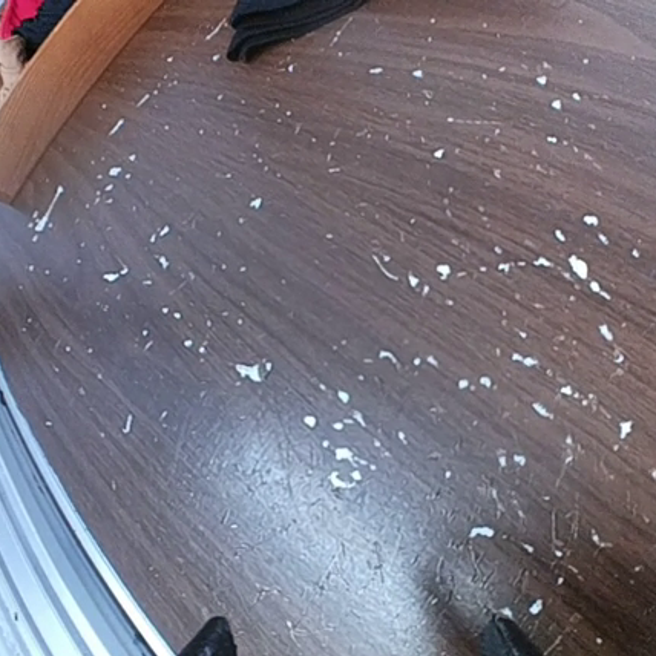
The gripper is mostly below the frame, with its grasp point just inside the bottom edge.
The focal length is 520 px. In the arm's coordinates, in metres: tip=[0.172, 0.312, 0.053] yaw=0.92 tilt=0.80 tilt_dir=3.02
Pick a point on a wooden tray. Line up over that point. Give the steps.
Wooden tray: pixel (94, 31)
Where the gripper would land: (433, 601)
Error right in the image ≈ -0.187 m
Error up in the image ≈ 0.306 m
Image right, in the arm's axes = (cos(yaw), sin(yaw)) = (cos(0.92), sin(0.92)) = (0.606, 0.796)
Image up, in the arm's axes = (-sin(yaw), cos(yaw)) = (-0.796, 0.606)
Move = error right × image right + error up × image up = -0.187 × (0.606, 0.796) + 0.306 × (-0.796, 0.606) = (-0.357, 0.037) m
Goal = tip + move = (0.172, 0.312) + (-0.357, 0.037) = (-0.185, 0.349) m
Length of the move = √((-0.357)² + 0.037²) = 0.359 m
Lined up before the move (within 0.02 m)? 0.359 ≥ 0.02, so no
